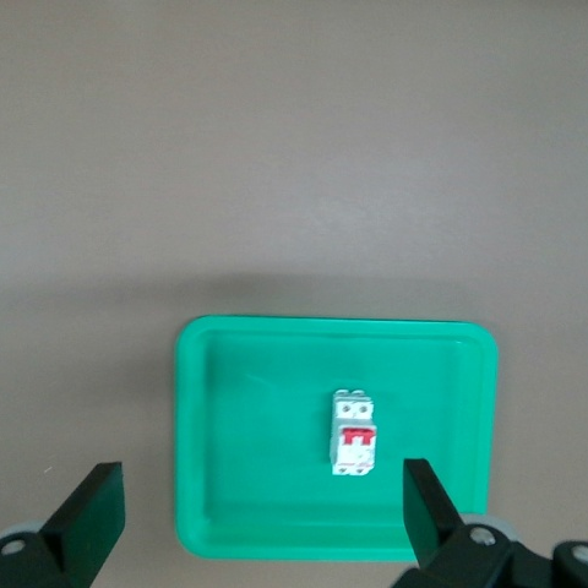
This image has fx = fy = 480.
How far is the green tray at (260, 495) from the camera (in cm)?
50.9
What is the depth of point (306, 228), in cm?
50.2
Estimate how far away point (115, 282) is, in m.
0.50
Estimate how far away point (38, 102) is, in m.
0.48
